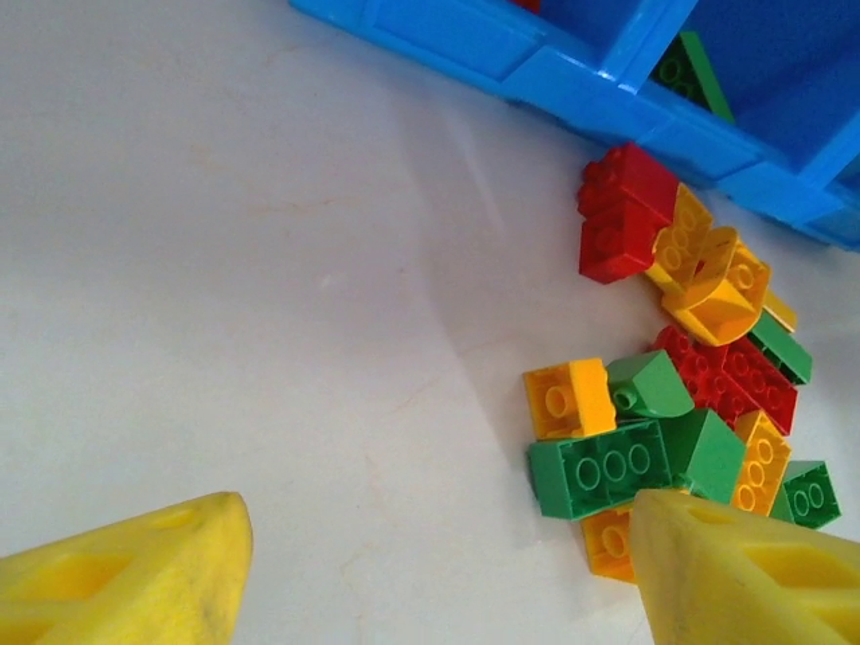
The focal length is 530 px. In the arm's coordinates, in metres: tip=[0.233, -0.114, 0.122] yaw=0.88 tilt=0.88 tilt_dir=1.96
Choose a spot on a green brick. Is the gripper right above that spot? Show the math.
Green brick: at (691, 73)
Going straight down, the gripper lands at: (287, 502)
Error right in the picture: about 0.220 m
Error up in the picture: about 0.244 m
Picture right, in the arm's axes = (cos(yaw), sin(yaw)) = (cos(0.88), sin(0.88)) = (0.637, 0.771)
Picture up, in the arm's axes = (-sin(yaw), cos(yaw)) = (-0.771, 0.637)
Move = error right * picture right + error up * picture up = 0.220 * (0.637, 0.771) + 0.244 * (-0.771, 0.637) = (-0.048, 0.325) m
Target = tip + move = (0.233, -0.114) + (-0.048, 0.325) = (0.185, 0.211) m
Distance to move = sqrt((-0.048)^2 + 0.325^2) = 0.329 m
Lined up (within 0.02 m)? 0.329 >= 0.02, so no
